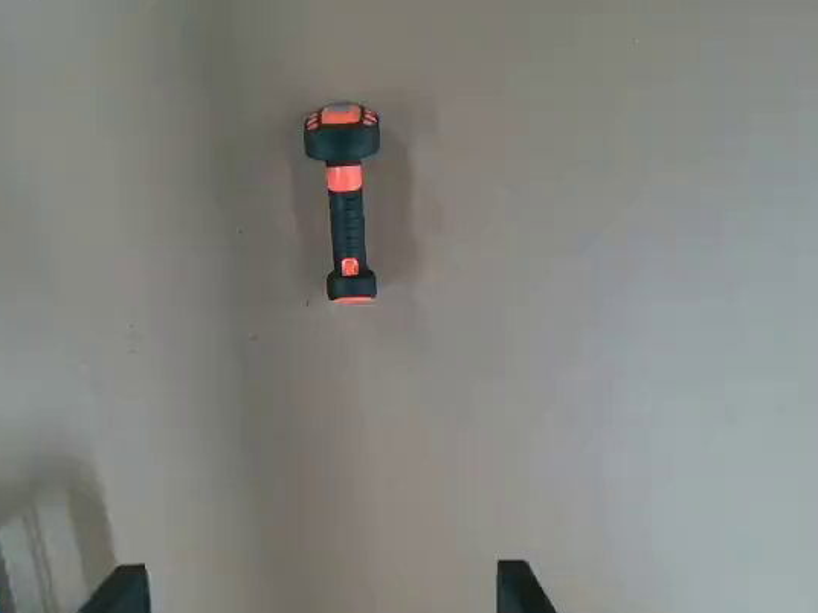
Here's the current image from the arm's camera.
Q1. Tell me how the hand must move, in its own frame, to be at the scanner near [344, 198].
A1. 8 millimetres left, 154 millimetres up, 403 millimetres forward

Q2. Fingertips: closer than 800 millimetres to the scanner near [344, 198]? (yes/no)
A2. yes

